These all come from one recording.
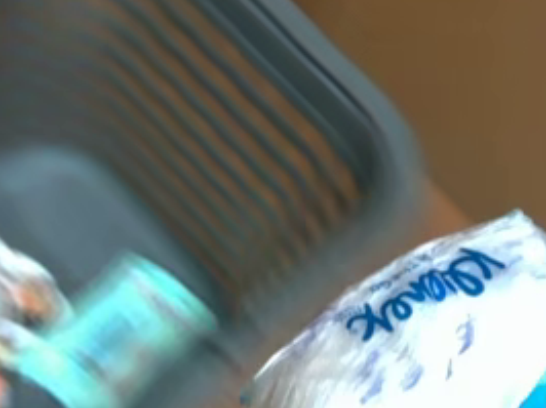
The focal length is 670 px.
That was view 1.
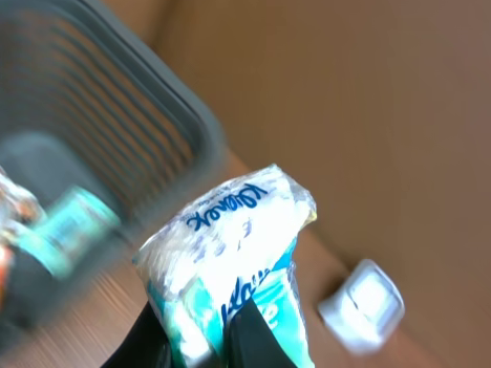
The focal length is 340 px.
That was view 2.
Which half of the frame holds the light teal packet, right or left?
Left
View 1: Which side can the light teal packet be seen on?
Left
